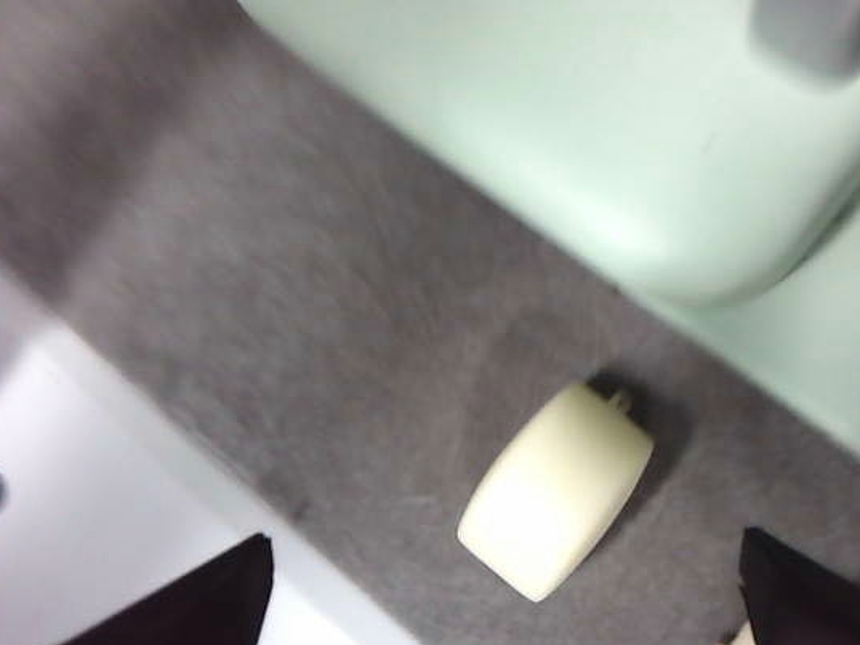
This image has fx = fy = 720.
Straight-line range from the fingertips to the smooth cream-white oblong bun: 8.0 cm.
